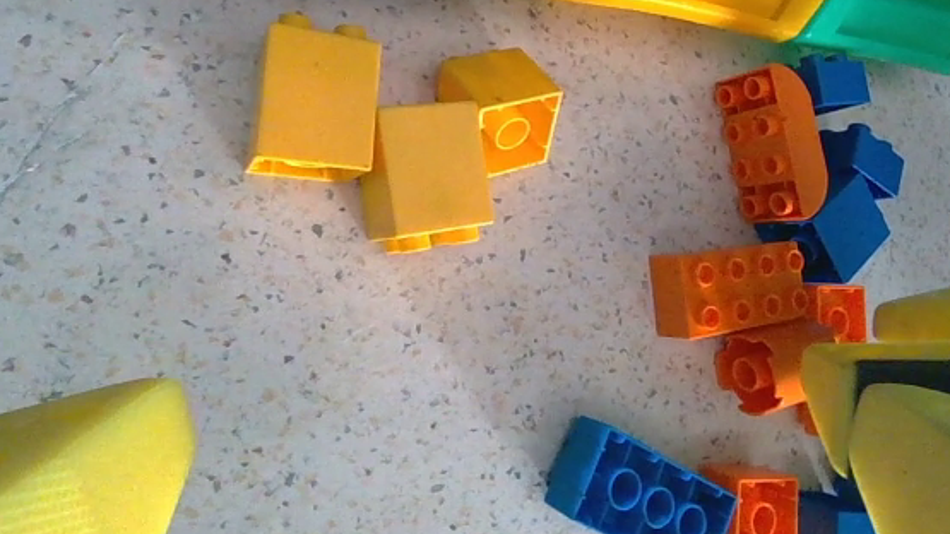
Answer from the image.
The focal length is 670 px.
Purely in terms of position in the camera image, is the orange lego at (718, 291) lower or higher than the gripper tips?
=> The orange lego at (718, 291) is higher in the camera image.
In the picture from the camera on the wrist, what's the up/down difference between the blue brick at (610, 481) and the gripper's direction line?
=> Just 11.8 cm down.
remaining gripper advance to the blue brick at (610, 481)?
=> 8.2 cm from the fingertips.
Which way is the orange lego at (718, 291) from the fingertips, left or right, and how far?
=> Best guess: 7.6 cm right.
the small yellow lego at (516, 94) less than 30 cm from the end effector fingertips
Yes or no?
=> Yes.
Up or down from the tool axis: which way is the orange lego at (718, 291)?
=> The gripper should go down.
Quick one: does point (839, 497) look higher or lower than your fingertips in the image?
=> In the image, point (839, 497) appears lower than the fingertips.
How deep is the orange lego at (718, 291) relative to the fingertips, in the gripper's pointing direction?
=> 14.0 cm or so.
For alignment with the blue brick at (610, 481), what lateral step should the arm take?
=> Just about 3.0 cm right.
